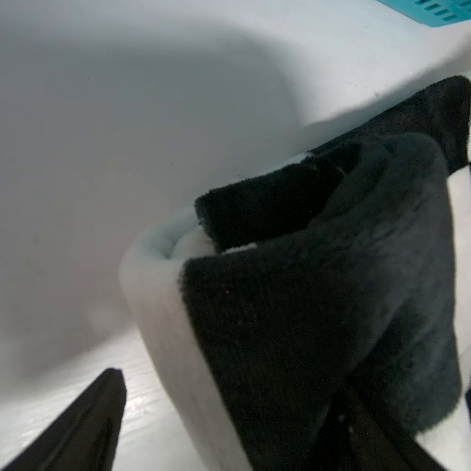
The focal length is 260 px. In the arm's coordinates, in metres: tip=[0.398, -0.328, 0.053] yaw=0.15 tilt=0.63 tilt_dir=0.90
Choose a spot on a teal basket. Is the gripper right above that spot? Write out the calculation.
Teal basket: at (445, 15)
Where the gripper would land: (192, 337)
Offset right in the picture: about 0.164 m
Offset up in the picture: about 0.174 m
Picture right, in the arm's axes = (cos(yaw), sin(yaw)) = (cos(0.15), sin(0.15)) = (0.989, 0.149)
Picture up, in the arm's axes = (-sin(yaw), cos(yaw)) = (-0.149, 0.989)
Move = offset right * picture right + offset up * picture up = 0.164 * (0.989, 0.149) + 0.174 * (-0.149, 0.989) = (0.136, 0.197) m
Target = tip + move = (0.398, -0.328) + (0.136, 0.197) = (0.534, -0.131) m
Distance to move = sqrt(0.136^2 + 0.197^2) = 0.239 m
Lined up (within 0.02 m)? 0.239 >= 0.02, so no
